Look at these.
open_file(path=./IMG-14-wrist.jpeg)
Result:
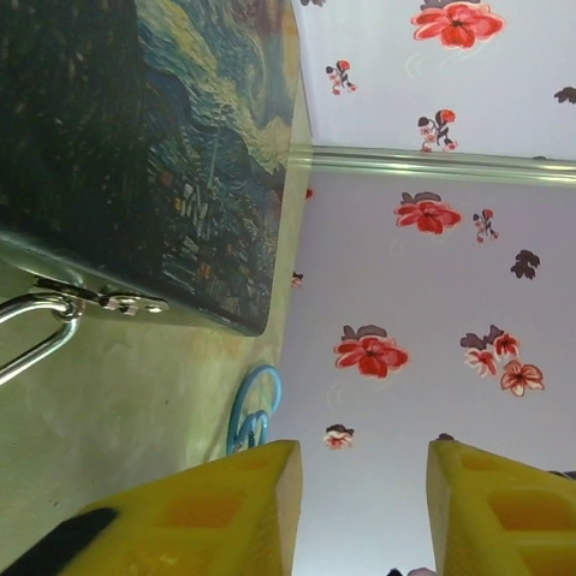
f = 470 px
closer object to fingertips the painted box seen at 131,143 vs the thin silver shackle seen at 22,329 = painted box
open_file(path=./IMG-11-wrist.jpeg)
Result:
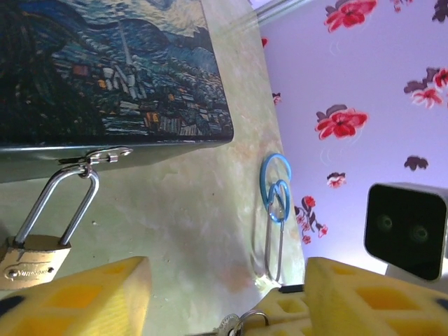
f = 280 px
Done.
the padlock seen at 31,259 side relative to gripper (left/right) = left
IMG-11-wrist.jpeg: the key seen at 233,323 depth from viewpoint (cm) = 10.9
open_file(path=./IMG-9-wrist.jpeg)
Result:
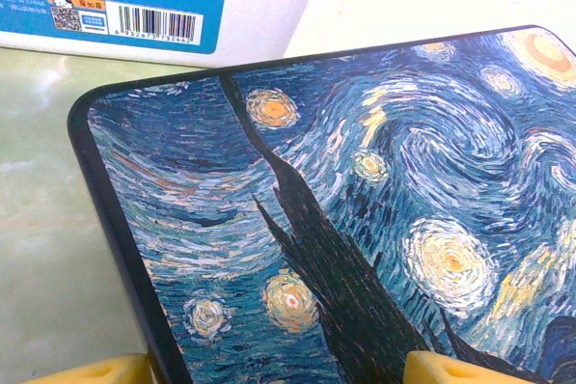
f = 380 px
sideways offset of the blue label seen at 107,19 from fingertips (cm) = 8.8 left
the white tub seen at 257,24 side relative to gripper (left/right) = left
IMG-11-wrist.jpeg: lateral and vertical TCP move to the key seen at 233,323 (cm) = 0.3 right, 3.6 down
